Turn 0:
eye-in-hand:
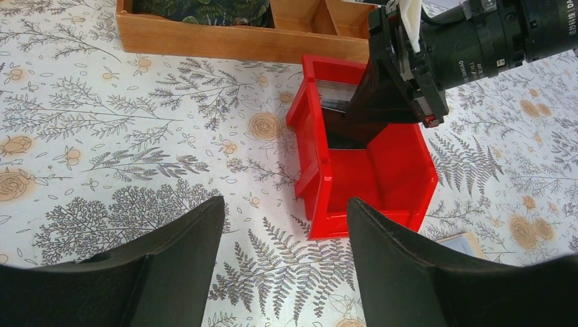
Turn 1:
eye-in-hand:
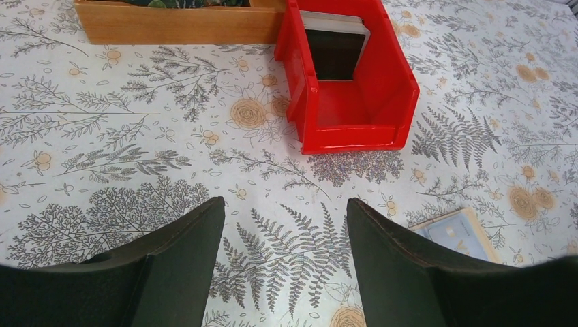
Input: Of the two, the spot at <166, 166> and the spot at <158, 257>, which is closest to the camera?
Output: the spot at <158, 257>
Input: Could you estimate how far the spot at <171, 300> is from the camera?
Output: 8.4 cm
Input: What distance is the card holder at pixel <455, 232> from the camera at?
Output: 32.1 cm
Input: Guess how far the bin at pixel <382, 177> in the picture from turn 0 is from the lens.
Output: 34.8 cm
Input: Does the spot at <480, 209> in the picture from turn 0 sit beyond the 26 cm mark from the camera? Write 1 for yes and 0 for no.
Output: 1
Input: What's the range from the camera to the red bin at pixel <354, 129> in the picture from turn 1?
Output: 29.3 cm
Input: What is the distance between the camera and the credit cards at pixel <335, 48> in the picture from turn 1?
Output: 35.0 cm
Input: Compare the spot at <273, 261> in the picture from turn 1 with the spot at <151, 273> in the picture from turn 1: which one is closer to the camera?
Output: the spot at <151, 273> in the picture from turn 1
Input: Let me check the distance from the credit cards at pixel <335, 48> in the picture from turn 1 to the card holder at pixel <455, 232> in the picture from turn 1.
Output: 25.2 cm
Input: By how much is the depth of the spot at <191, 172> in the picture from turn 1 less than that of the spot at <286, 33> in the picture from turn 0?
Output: 7.1 cm
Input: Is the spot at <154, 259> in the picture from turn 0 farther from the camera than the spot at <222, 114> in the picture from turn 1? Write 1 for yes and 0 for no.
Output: 0
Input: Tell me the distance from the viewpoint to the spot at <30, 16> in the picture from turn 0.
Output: 32.0 cm
